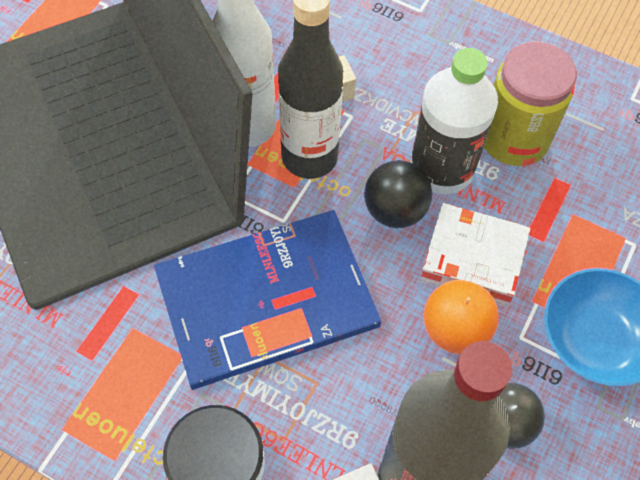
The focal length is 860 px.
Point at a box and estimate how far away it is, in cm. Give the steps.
Location: (476, 252)
Edge pixels: (431, 242), (520, 267)
Size in the image = √((520 − 431)² + (267 − 242)²) = 92 px
Real size ≈ 8.6 cm
Depth = focal length × real size ÷ size in the image = 860 × 8.6 ÷ 92 = 80.4 cm
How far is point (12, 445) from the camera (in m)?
0.756
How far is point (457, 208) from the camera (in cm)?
84.3
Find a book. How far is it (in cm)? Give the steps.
Location: (265, 298)
Edge pixels: (172, 327), (357, 266)
Size in the image = √((357 − 172)² + (327 − 266)²) = 195 px
Real size ≈ 18.4 cm
Depth = focal length × real size ÷ size in the image = 860 × 18.4 ÷ 195 = 81.1 cm
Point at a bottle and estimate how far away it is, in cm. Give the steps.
Location: (455, 122)
Edge pixels: (420, 112), (489, 129)
Size in the image = √((489 − 420)² + (129 − 112)²) = 71 px
Real size ≈ 6.6 cm
Depth = focal length × real size ÷ size in the image = 860 × 6.6 ÷ 71 = 79.9 cm
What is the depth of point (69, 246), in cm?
83.5
